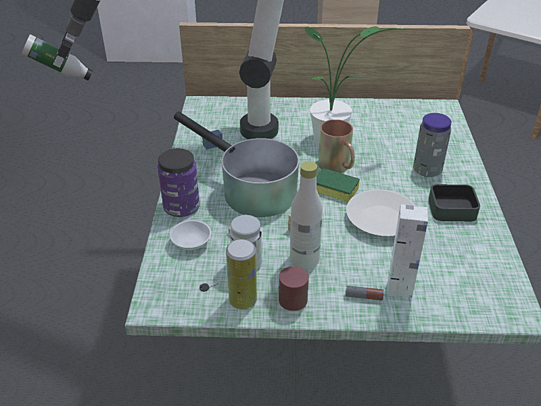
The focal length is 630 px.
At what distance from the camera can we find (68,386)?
71.42 inches

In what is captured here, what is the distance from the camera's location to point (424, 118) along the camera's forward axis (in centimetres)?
142.2

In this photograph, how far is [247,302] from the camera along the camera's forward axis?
1.154 metres

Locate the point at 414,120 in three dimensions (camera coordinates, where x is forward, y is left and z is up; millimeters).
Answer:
(1676, -383, 219)

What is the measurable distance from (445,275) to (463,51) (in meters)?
0.772

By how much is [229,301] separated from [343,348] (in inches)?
33.28

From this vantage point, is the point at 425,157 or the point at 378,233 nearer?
the point at 378,233

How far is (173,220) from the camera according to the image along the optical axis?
1.362 meters

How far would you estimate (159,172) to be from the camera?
131.2 cm

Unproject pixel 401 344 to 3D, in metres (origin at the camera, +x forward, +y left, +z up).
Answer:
(1.931, -0.402, -0.433)

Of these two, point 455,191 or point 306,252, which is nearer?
point 306,252

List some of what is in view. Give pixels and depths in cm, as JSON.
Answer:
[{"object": "battery", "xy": [364, 292], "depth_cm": 117.5}, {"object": "bottle", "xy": [50, 56], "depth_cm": 158.0}, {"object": "bowl", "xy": [191, 235], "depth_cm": 132.1}]

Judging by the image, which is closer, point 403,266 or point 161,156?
point 403,266

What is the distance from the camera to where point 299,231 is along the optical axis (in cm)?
118.9

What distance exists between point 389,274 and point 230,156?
46.4 cm

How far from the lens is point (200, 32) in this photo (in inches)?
67.63

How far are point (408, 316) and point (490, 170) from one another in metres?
1.649

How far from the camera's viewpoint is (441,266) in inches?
49.38
